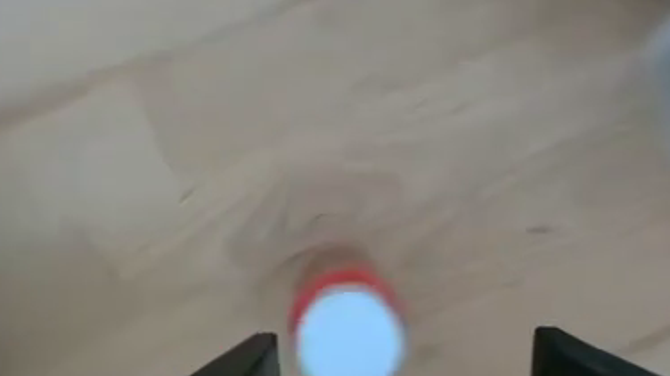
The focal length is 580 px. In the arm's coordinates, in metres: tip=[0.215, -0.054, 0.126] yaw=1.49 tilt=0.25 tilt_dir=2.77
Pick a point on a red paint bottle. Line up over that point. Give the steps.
Red paint bottle: at (348, 330)
Where the gripper would land: (375, 302)
Offset right in the image ~ -0.007 m
Offset up in the image ~ -0.008 m
Image right, in the arm's axes = (cos(yaw), sin(yaw)) = (cos(1.49), sin(1.49)) = (0.081, 0.997)
Image up, in the arm's axes = (-sin(yaw), cos(yaw)) = (-0.997, 0.081)
Move = offset right * image right + offset up * image up = -0.007 * (0.081, 0.997) + (-0.008) * (-0.997, 0.081) = (0.007, -0.008) m
New position = tip + move = (0.215, -0.054) + (0.007, -0.008) = (0.222, -0.062) m
Distance to move = sqrt(0.007**2 + (-0.008)**2) = 0.011 m
Lined up already (within 0.02 m)? 0.011 < 0.02, so yes
